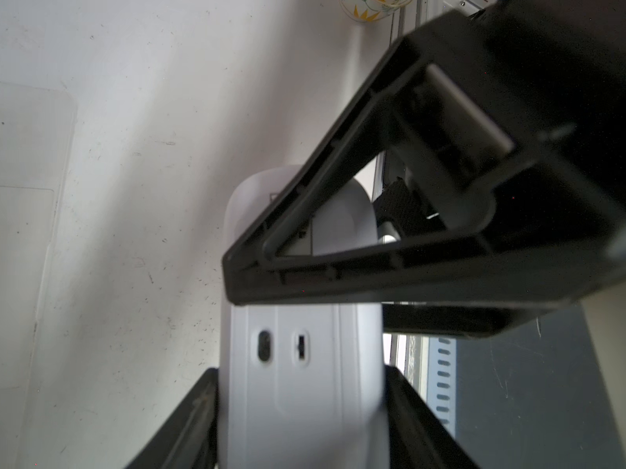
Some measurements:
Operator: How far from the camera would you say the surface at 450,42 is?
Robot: approx. 3 in
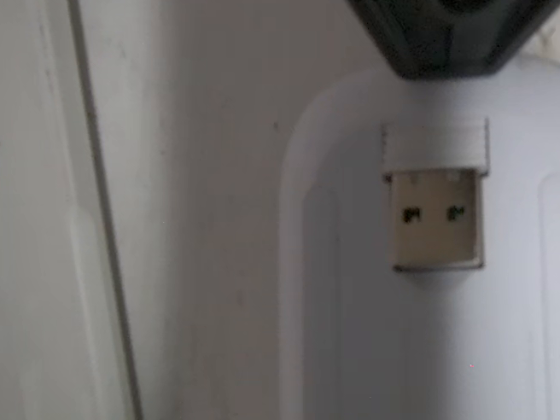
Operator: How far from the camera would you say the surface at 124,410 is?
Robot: approx. 5 in
